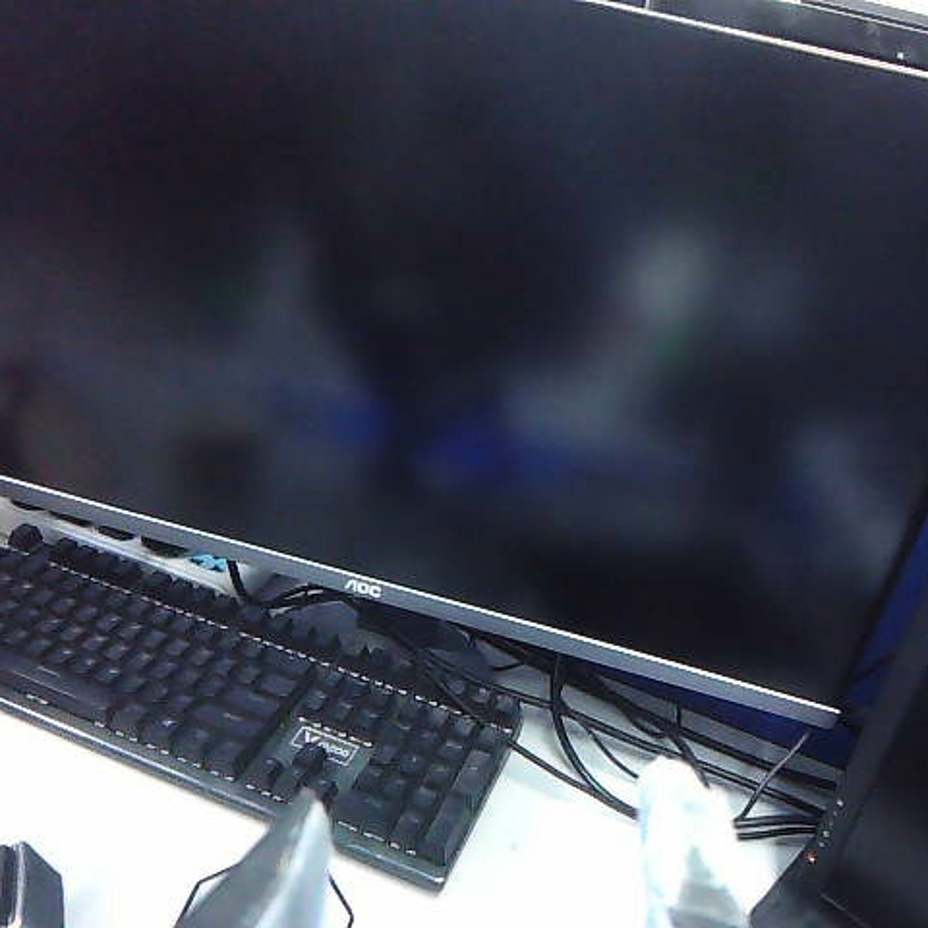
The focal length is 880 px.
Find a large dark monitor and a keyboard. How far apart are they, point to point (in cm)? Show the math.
Large dark monitor: pixel (561, 323), depth: about 47.0 cm
Keyboard: pixel (242, 704), depth: about 59.0 cm
Offset across the image: about 31.9 cm
Depth offset = 59.0 - 47.0 = 12.0 cm
Straight-line distance = sqrt(offset across the image^2 + depth offset^2) = sqrt(31.9^2 + 12.0^2) = 34.1 cm
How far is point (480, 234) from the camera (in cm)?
45.8
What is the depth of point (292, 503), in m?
0.556
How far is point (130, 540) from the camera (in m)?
0.735
